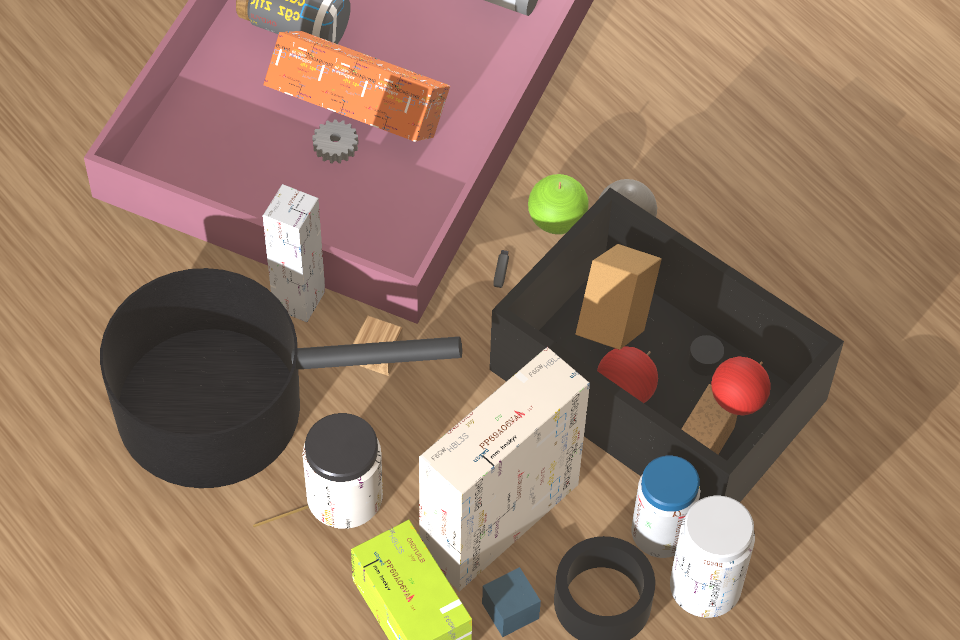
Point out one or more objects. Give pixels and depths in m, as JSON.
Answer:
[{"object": "box", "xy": [618, 296], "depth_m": 2.393}]

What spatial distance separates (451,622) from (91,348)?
20.75 inches

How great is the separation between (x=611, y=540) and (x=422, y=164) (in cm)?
53.2

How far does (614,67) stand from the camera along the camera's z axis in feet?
8.81

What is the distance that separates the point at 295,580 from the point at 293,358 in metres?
0.22

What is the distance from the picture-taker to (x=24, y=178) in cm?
258.6

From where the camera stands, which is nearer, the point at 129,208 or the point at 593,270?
the point at 593,270

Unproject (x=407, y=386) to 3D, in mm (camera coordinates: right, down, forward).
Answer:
(-77, 71, 2452)

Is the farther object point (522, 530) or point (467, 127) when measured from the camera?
point (467, 127)

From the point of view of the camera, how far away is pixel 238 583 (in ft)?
7.63

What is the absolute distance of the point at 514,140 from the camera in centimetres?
261.2

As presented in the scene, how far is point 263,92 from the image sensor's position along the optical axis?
2.65 metres

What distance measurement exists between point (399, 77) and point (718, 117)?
1.242ft

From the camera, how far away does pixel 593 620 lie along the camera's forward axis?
7.415 ft

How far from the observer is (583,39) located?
2.71 meters

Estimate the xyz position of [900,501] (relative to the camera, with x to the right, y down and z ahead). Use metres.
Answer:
(0.436, 0.188, 2.390)

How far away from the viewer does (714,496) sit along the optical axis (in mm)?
2234
